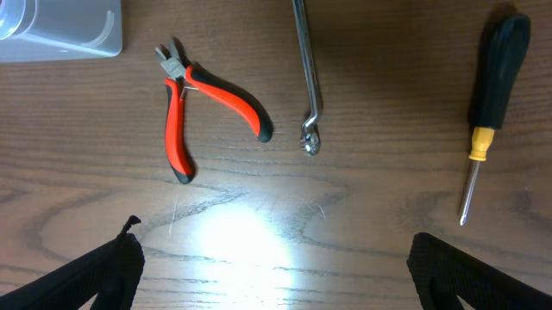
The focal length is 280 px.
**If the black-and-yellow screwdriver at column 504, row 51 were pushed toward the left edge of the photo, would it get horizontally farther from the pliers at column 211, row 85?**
no

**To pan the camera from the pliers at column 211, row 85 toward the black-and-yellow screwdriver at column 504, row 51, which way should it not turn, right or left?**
left

